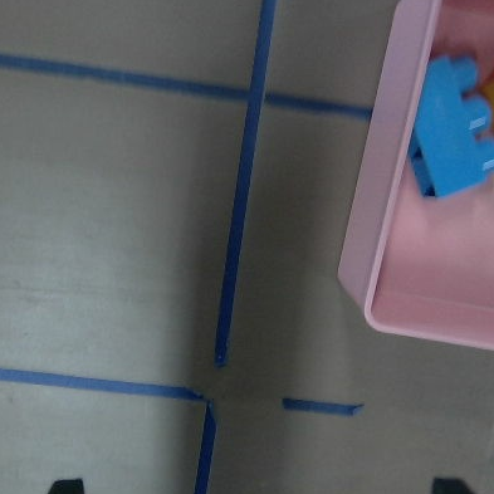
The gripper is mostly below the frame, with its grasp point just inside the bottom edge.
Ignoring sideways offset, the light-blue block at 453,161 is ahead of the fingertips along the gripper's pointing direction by 27 cm.
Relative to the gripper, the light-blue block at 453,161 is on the right.
